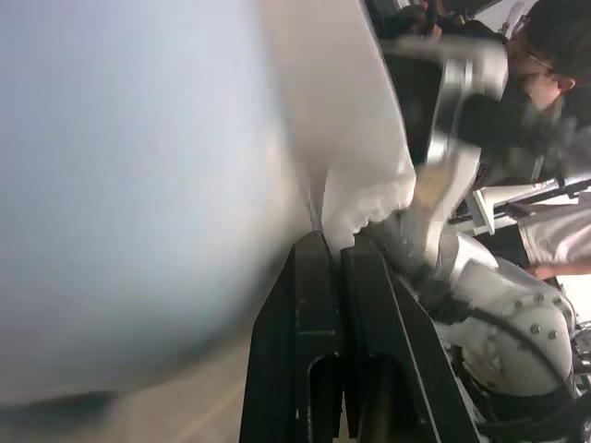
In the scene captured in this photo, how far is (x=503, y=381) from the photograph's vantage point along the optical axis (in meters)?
0.212

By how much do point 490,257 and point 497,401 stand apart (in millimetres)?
90

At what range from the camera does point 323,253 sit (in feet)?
0.243

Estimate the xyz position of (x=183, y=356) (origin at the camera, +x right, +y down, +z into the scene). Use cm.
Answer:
(-2.3, 2.8, 7.6)

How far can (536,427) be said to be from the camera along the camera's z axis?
211mm

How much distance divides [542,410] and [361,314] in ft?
0.714

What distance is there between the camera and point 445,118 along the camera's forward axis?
0.113m

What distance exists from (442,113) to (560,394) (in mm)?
192

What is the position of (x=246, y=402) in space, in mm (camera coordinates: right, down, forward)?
(-8, 28, 56)

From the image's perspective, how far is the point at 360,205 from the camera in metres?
0.087

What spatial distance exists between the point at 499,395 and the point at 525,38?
94.8 cm

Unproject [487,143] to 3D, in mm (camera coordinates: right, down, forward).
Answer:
(59, -25, 113)

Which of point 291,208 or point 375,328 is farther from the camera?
point 291,208

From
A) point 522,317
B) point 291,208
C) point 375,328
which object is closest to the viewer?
point 375,328

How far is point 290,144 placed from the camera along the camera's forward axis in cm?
9.1

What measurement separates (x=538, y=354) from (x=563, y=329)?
0.81 inches

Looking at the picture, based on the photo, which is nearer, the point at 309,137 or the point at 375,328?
the point at 375,328

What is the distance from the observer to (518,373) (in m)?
0.204

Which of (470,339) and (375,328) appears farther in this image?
(470,339)

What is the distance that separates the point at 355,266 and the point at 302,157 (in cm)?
3.4

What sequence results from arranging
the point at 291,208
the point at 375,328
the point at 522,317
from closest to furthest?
1. the point at 375,328
2. the point at 291,208
3. the point at 522,317

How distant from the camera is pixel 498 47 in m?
0.117

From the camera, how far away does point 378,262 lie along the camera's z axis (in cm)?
7.3
